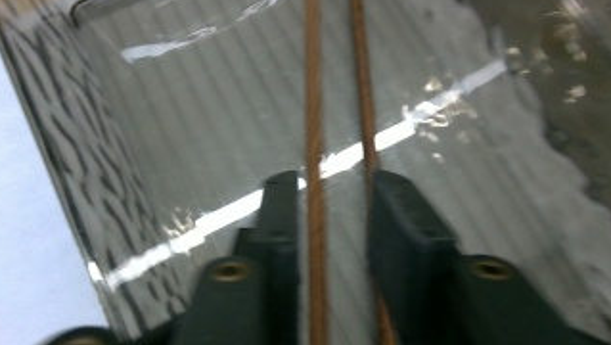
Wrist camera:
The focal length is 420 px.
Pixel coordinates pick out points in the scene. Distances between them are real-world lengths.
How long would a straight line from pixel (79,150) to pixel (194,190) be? about 2.3 in
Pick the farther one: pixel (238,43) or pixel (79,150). pixel (238,43)
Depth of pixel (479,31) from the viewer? about 8.0 in
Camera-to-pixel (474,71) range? about 7.8 in
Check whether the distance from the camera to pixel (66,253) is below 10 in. yep
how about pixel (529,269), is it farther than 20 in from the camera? nope
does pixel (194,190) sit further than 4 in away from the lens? yep
